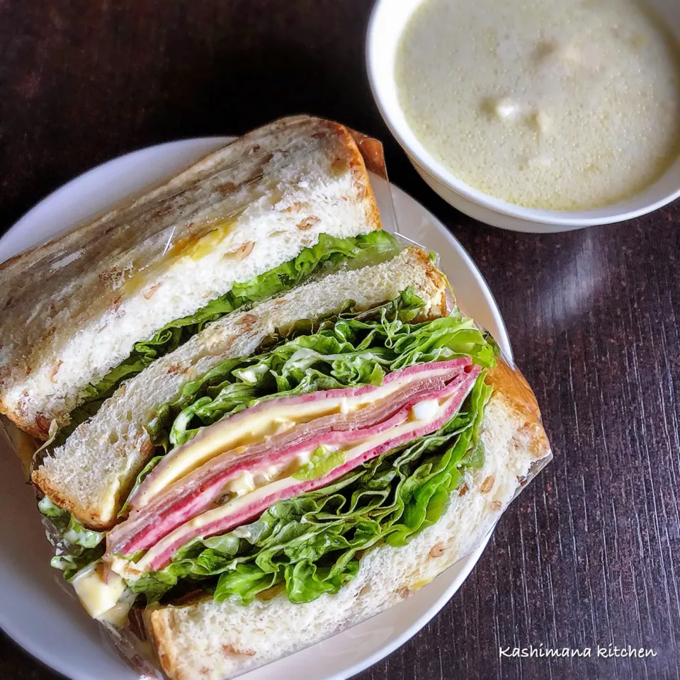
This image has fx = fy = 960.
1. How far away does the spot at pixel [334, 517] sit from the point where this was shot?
approx. 10 inches
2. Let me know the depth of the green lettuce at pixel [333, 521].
approx. 10 inches
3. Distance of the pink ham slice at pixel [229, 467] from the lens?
approx. 10 inches
